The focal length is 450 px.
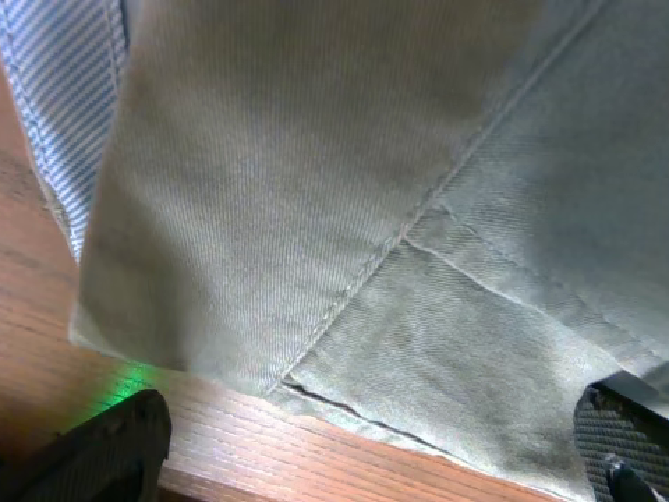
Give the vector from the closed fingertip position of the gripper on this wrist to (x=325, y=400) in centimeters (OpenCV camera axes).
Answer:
(-0.9, 0.1, 1.0)

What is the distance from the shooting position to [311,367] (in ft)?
0.316

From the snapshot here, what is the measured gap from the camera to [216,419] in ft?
0.406

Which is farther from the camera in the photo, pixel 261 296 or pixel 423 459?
pixel 423 459

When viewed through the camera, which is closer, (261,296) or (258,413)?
(261,296)

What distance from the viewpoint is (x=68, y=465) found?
2.68 inches

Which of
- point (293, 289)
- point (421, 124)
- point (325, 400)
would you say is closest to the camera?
point (421, 124)

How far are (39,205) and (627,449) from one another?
10.9 cm

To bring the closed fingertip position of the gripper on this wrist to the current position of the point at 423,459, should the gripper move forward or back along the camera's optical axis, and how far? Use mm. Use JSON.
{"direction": "forward", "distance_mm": 28}

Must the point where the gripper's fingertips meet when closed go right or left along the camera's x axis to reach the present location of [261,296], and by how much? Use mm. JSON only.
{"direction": "left", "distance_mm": 20}

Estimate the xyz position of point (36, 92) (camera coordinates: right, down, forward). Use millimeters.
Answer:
(-41, -22, 65)

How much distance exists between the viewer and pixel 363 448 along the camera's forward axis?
0.405 feet

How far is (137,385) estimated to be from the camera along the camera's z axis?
0.388 feet

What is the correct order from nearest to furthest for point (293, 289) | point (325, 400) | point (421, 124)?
point (421, 124), point (293, 289), point (325, 400)

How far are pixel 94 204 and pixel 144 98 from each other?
0.023 meters

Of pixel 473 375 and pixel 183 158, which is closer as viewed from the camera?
pixel 183 158

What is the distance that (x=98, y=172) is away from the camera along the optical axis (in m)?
0.073

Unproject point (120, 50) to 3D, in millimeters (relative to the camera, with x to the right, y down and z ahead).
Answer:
(-27, -26, 60)

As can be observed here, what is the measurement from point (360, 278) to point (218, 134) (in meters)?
0.033

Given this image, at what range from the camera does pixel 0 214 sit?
8.3 centimetres

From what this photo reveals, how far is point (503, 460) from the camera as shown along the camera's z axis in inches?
4.29

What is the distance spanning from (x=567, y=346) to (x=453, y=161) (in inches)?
1.85

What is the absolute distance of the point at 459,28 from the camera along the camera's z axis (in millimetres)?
51

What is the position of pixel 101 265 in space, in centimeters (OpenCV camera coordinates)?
(-4.2, 0.3, 8.5)

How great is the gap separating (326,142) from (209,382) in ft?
0.240

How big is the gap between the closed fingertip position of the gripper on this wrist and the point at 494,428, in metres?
0.032

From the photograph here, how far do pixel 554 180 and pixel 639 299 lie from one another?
2.9cm
